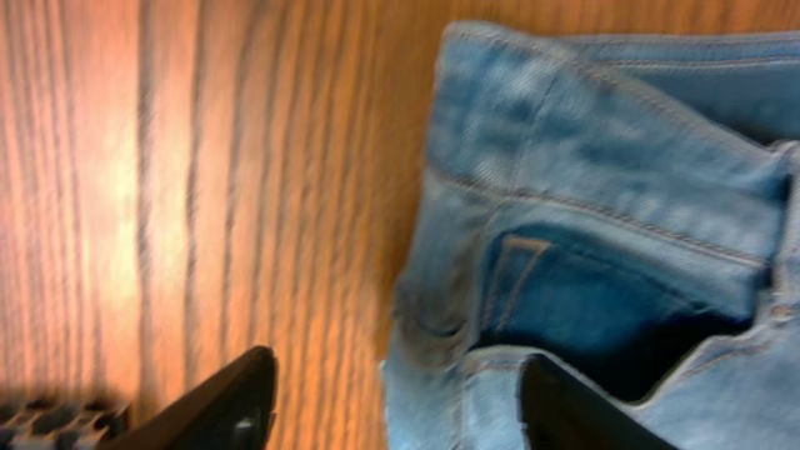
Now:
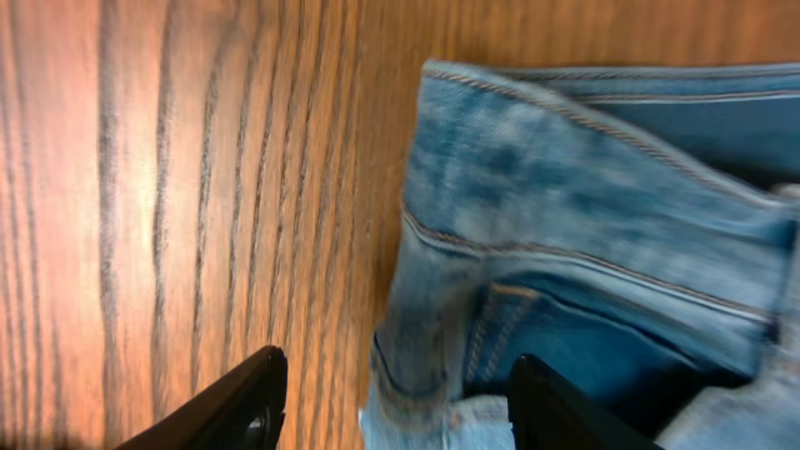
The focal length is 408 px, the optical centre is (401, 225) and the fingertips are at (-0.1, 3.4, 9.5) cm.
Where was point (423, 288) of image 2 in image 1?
[444, 233]
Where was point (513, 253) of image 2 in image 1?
[528, 200]
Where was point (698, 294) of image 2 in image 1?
[699, 242]
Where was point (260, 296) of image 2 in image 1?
[287, 255]
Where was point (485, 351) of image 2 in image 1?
[500, 303]
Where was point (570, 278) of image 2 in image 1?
[580, 228]
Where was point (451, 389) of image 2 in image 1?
[469, 336]
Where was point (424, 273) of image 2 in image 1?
[445, 219]
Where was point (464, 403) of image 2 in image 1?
[481, 351]
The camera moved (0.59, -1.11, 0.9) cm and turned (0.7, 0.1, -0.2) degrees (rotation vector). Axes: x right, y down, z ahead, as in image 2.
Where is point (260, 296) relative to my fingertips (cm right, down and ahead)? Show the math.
Match in image 1: (287, 255)
Lens distortion: small
With the camera's turn undone = (287, 255) rotated by (-0.7, -0.1, 0.2) degrees = (286, 260)
Parallax in y = 260 − 296 = -36 px
Pixels from centre = 260 − 225 = 35 px
Depth = (focal length × move down − pixels from centre × move ahead) ÷ parallax = (408 × (-1.11) − 35 × 0.9) ÷ (-36) = (-452.88 − 31.5) ÷ (-36) = -484.38 ÷ (-36) = 13.5 cm
Right of the camera = (x − centre x) × depth ÷ focal length = (260 − 401) × 13.5 ÷ 408 = -4.7 cm
Down from the camera = (y − centre y) × depth ÷ focal length = (296 − 225) × 13.5 ÷ 408 = 2.3 cm
From the fingertips = (right, down, depth) − fingertips = (-4.7, 2.3, 13.5) − (-0.1, 3.4, 9.5) = (-4.6, -1.1, 4.0) cm
Between the fingers? no
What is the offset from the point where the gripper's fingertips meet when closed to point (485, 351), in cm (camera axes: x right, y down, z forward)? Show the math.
Match in image 1: (500, 303)
Lens distortion: small
With the camera's turn undone = (500, 303) rotated by (-0.7, -0.1, 0.2) degrees = (499, 308)
Parallax in y = 308 − 351 = -43 px
Pixels from centre = 308 − 225 = 83 px
Depth = (focal length × move down − pixels from centre × move ahead) ÷ parallax = (408 × (-1.11) − 83 × 0.9) ÷ (-43) = (-452.88 − 74.7) ÷ (-43) = -527.58 ÷ (-43) = 12.3 cm
Right of the camera = (x − centre x) × depth ÷ focal length = (485 − 401) × 12.3 ÷ 408 = 2.5 cm
Down from the camera = (y − centre y) × depth ÷ focal length = (351 − 225) × 12.3 ÷ 408 = 3.8 cm
From the fingertips = (right, down, depth) − fingertips = (2.5, 3.8, 12.3) − (-0.1, 3.4, 9.5) = (2.6, 0.4, 2.8) cm
Between the fingers? no
